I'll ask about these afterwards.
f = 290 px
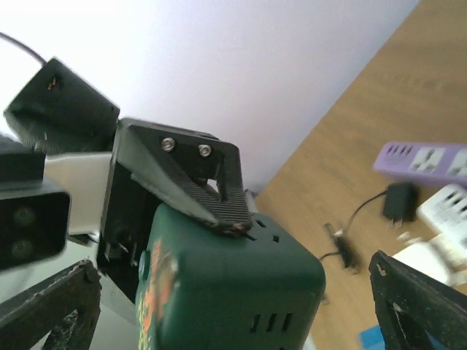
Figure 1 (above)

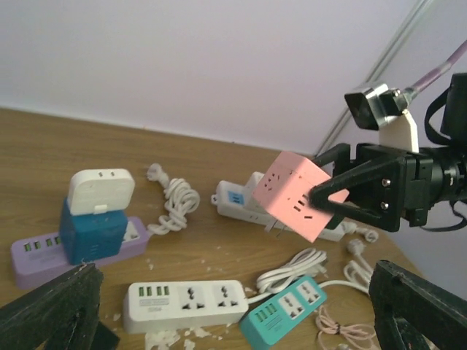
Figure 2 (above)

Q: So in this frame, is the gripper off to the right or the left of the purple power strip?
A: right
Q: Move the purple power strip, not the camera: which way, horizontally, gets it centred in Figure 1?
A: left
